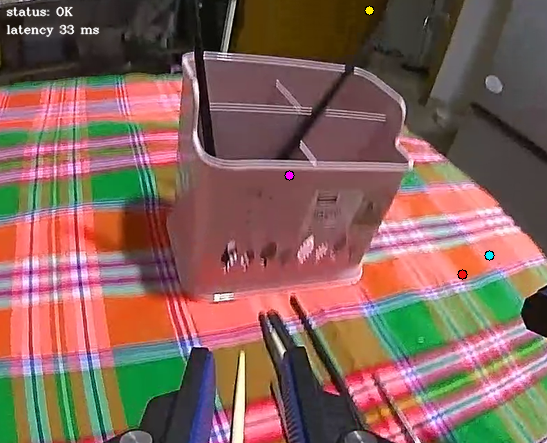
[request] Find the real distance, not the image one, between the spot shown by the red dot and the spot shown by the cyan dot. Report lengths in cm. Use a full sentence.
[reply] Taking depth into account, the spot shown by the red dot and the spot shown by the cyan dot are 5.9 centimeters apart.
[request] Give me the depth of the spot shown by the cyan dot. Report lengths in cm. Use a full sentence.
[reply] Seen from the camera, the spot shown by the cyan dot lies at a depth of 40.0 centimeters.
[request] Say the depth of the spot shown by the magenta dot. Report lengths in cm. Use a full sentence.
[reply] Looking through the camera, the spot shown by the magenta dot is about 24.4 centimeters away.
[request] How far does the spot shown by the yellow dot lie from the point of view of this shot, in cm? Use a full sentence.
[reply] From where the picture was taken, the spot shown by the yellow dot is about 200.6 centimeters away.
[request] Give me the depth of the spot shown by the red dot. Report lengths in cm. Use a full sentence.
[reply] Along the camera's viewing axis, the spot shown by the red dot is 36.8 centimeters out.
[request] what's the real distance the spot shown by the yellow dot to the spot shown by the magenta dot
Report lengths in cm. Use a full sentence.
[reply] The straight-line distance between the spot shown by the yellow dot and the spot shown by the magenta dot is 213.3 centimeters.
